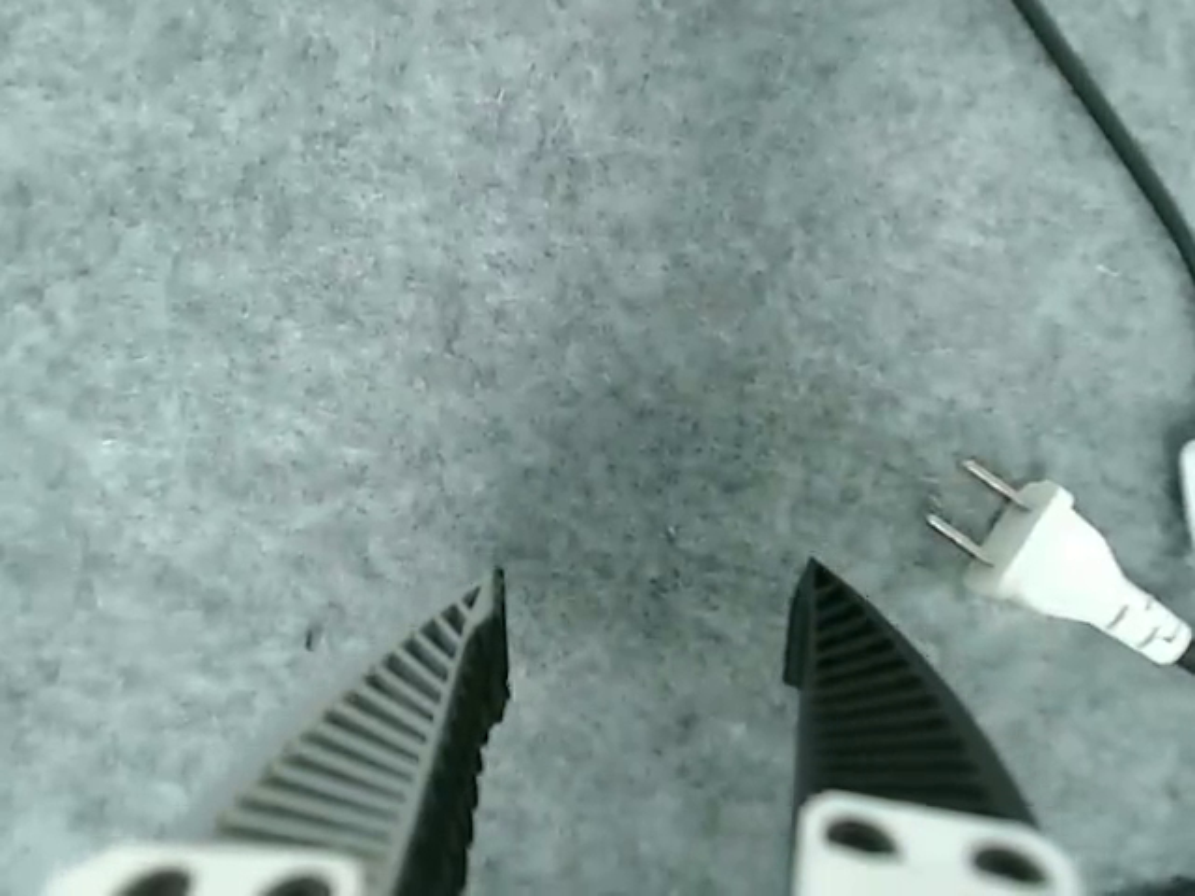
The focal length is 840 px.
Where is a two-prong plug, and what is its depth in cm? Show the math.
Position in the image: (1046, 557)
Edge pixels: (1045, 615), (1084, 518)
Apparent size = sqrt((1084 - 1045)^2 + (615 - 518)^2) = 105 px
True size: about 2.0 cm
Depth = focal length * true size / apparent size = 840 * 2.0 / 105 = 16.0 cm
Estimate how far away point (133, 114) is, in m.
0.155
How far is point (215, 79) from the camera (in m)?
0.156
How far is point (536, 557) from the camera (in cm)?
15.8
